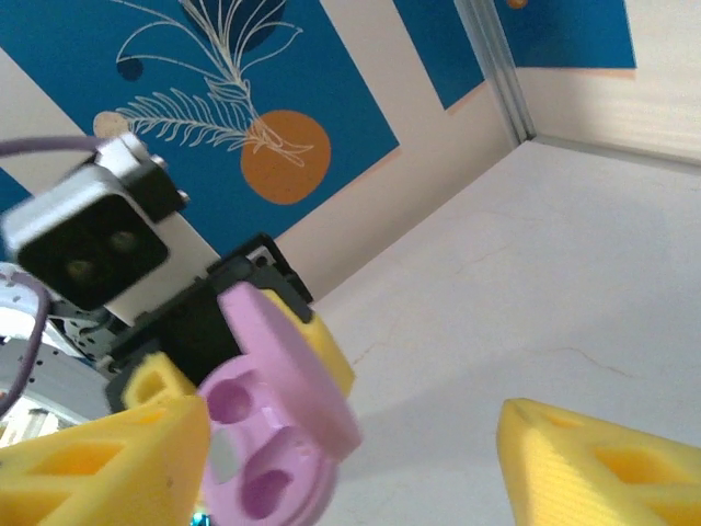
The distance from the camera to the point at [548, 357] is 484 mm.
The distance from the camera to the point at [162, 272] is 194 mm.
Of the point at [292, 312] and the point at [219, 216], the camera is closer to the point at [292, 312].
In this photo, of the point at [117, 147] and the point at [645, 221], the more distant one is the point at [645, 221].
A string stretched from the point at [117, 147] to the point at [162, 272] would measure 56 mm.
